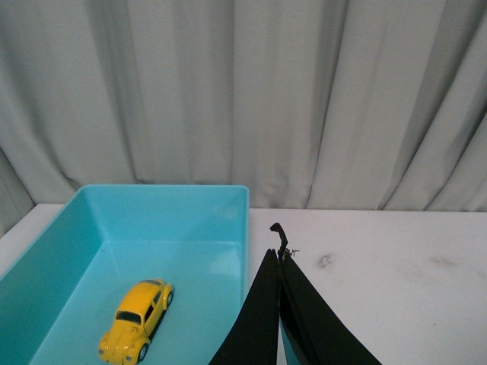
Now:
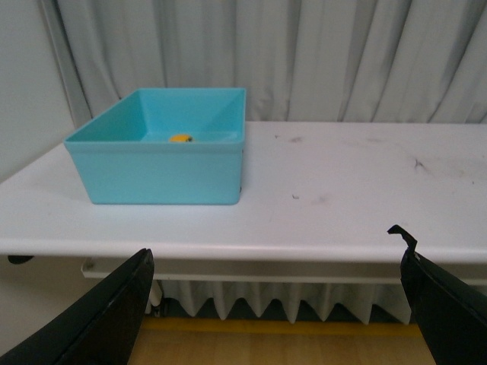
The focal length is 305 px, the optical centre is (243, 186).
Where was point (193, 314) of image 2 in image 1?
hidden
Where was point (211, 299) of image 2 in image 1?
hidden
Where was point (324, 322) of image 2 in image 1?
hidden
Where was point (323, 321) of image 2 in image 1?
hidden
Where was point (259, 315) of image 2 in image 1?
hidden
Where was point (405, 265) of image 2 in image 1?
on the gripper
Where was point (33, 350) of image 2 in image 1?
on the gripper
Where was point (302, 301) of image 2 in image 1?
hidden
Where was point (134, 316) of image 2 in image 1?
on the gripper
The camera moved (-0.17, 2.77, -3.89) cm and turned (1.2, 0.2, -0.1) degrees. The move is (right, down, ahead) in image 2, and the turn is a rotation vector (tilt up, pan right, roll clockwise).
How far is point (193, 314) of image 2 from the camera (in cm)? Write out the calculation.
Same point in image 1: hidden, so can't triangulate
Depth by eye ≈ 94.6 cm
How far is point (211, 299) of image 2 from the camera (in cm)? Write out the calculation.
Same point in image 1: hidden, so can't triangulate
Depth by eye ≈ 98.8 cm
